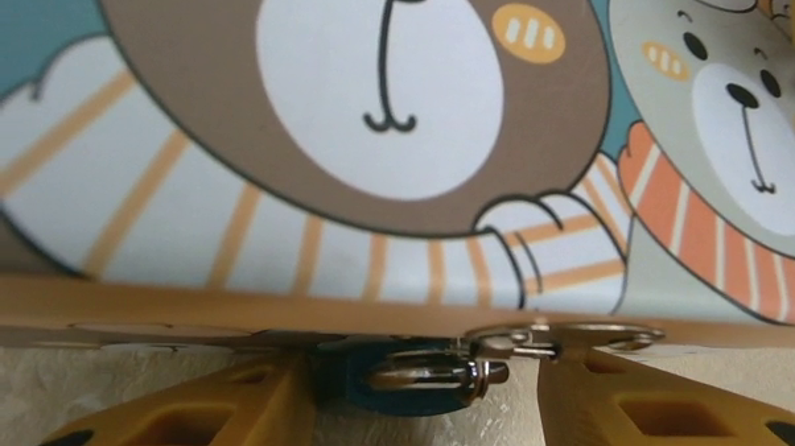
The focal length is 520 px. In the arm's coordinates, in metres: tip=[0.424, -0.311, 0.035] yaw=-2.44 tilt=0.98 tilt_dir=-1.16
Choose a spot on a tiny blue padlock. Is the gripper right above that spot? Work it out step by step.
Tiny blue padlock: at (396, 384)
Going straight down, the gripper lands at: (421, 366)
Gap right in the picture ≈ -0.011 m
Gap up in the picture ≈ -0.005 m
Picture right, in the arm's axes = (cos(yaw), sin(yaw)) = (cos(-2.44), sin(-2.44)) = (-0.764, -0.645)
Picture up, in the arm's axes = (-sin(yaw), cos(yaw)) = (0.645, -0.764)
Move = gap right × picture right + gap up × picture up = -0.011 × (-0.764, -0.645) + (-0.005) × (0.645, -0.764) = (0.005, 0.011) m
Goal = tip + move = (0.424, -0.311) + (0.005, 0.011) = (0.429, -0.300) m
Distance to move = √(0.005² + 0.011²) = 0.012 m
Lined up (within 0.02 m)? 0.012 < 0.02, so yes
